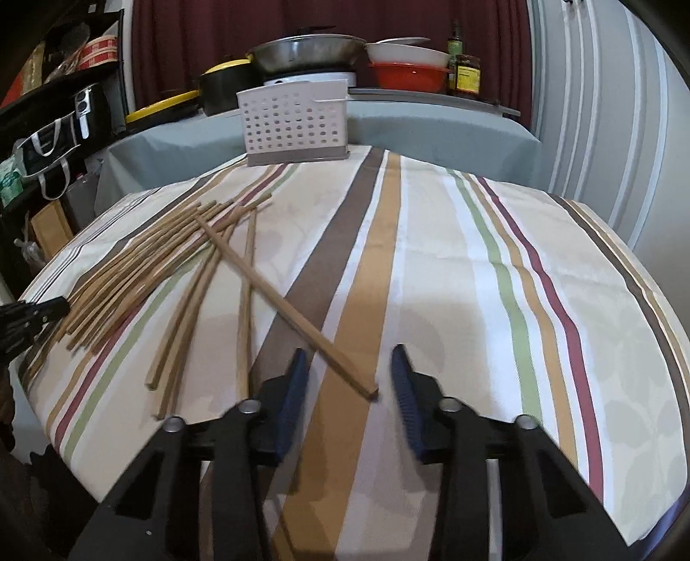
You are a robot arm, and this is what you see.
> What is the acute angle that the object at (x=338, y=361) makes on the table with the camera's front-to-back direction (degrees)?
45
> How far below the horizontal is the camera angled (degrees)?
40
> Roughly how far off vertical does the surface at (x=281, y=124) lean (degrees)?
0
